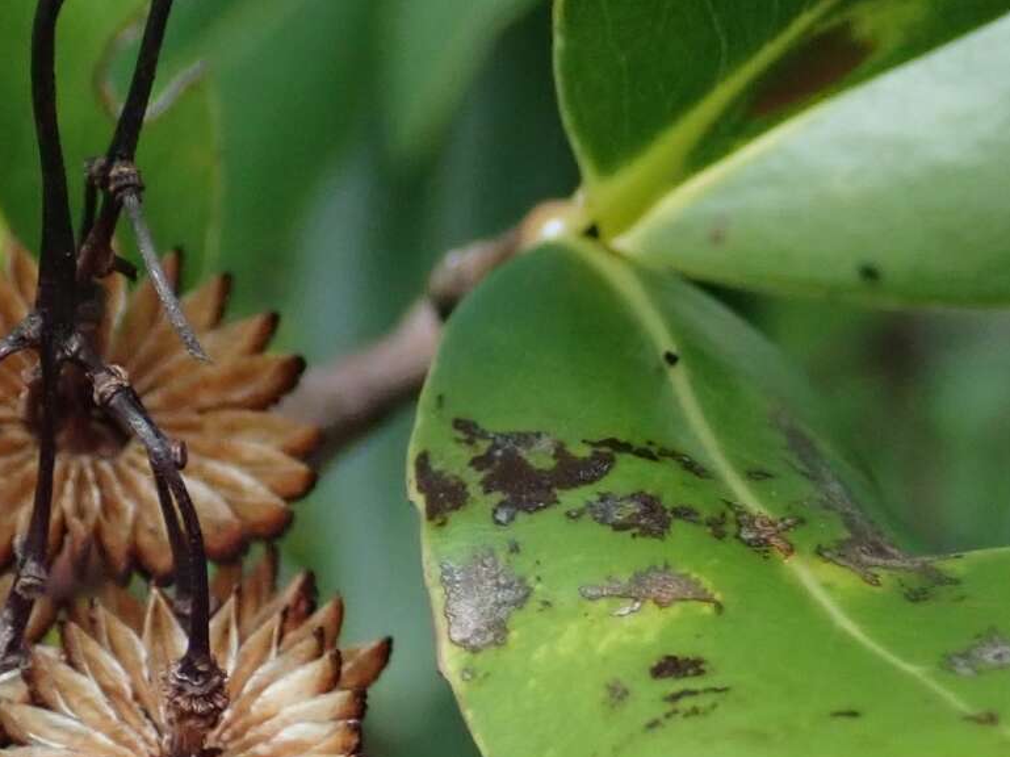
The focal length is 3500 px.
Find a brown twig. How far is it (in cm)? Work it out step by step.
Location: (397, 347)
Edges: (319, 455), (537, 210)
Apparent size = √((537 − 319)² + (455 − 210)²) = 328 px
Physical size ≈ 1.7 cm
Depth = focal length × physical size ÷ apparent size = 3500 × 1.7 ÷ 328 = 18.1 cm
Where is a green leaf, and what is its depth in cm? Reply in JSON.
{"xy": [849, 657], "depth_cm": 13.4}
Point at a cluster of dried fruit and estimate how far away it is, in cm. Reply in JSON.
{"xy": [107, 644], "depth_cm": 15.2}
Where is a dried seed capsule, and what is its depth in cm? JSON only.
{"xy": [88, 439], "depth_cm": 15.5}
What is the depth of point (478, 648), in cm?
13.7
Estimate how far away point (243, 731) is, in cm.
14.8
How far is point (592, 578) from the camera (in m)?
0.137
